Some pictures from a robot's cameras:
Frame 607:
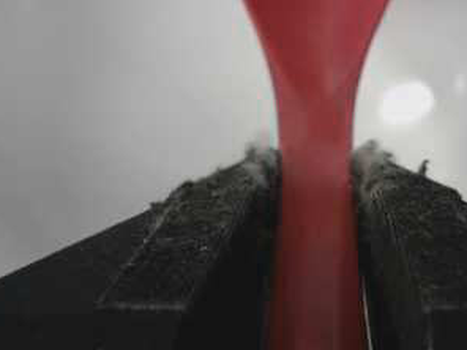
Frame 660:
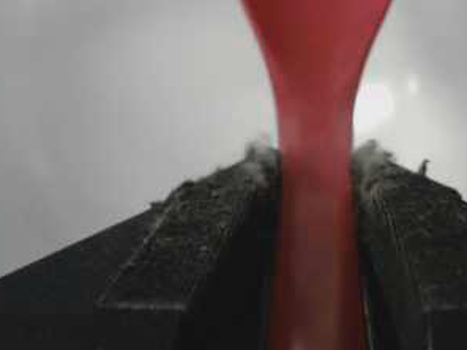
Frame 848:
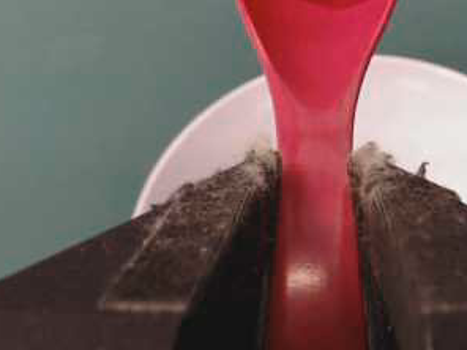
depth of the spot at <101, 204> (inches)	17.1
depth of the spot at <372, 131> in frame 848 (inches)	15.6
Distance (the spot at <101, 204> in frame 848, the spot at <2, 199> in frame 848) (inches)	1.7
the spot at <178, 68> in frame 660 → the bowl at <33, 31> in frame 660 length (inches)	1.6
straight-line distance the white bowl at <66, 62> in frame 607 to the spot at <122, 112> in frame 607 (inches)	0.7
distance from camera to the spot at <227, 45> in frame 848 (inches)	18.4
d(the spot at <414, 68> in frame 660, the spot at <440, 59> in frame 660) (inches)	0.4
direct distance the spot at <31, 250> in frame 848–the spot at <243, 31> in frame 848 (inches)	5.4
